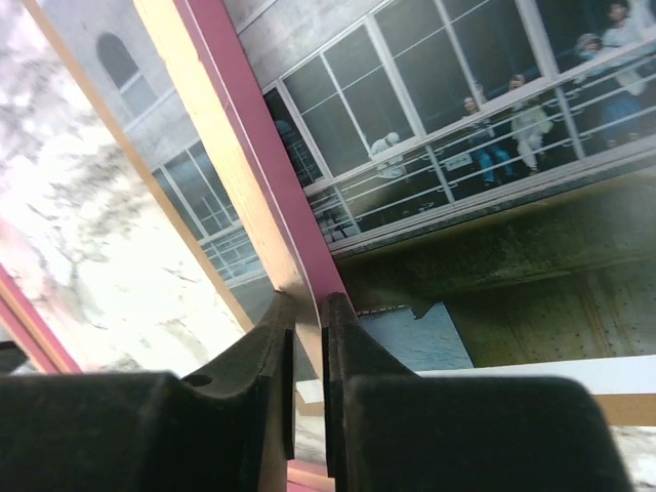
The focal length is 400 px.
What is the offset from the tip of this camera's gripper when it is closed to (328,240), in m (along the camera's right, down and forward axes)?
(0.005, -0.023, 0.005)

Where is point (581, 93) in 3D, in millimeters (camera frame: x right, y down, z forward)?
(61, -38, 97)

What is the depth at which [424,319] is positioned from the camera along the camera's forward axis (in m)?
0.152

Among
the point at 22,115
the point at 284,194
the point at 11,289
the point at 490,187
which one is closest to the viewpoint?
the point at 490,187

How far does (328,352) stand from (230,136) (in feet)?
0.253

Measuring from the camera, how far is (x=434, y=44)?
0.348 feet

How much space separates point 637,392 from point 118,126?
22.3 cm

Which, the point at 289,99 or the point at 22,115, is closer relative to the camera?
the point at 289,99

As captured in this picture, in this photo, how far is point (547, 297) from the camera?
0.413ft

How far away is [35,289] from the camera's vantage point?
0.317 metres

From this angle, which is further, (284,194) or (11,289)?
(11,289)

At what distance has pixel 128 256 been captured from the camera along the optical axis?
0.231 meters

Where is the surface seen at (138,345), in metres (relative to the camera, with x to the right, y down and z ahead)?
(-0.135, 0.069, 0.282)

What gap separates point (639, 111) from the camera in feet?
0.307

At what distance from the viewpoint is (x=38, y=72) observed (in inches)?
7.37

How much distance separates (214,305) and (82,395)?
0.620ft

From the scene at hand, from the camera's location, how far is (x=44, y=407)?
32mm

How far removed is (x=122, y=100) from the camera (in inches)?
6.57

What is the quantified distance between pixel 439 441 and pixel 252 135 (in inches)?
4.61

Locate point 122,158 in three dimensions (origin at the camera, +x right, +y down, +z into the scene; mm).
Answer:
(-99, -43, 191)

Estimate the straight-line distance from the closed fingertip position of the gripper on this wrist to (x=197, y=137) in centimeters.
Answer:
7.9

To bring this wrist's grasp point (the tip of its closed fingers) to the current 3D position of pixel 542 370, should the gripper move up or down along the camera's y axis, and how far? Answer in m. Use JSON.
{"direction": "down", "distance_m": 0.023}

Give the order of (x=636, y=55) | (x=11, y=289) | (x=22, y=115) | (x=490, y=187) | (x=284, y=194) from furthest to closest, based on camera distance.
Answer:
(x=11, y=289)
(x=22, y=115)
(x=284, y=194)
(x=490, y=187)
(x=636, y=55)

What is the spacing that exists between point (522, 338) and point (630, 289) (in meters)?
0.036

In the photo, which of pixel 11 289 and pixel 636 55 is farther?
pixel 11 289

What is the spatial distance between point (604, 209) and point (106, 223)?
232 mm

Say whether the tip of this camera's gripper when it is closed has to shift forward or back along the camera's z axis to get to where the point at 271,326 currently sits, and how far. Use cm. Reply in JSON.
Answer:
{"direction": "back", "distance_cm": 4.4}
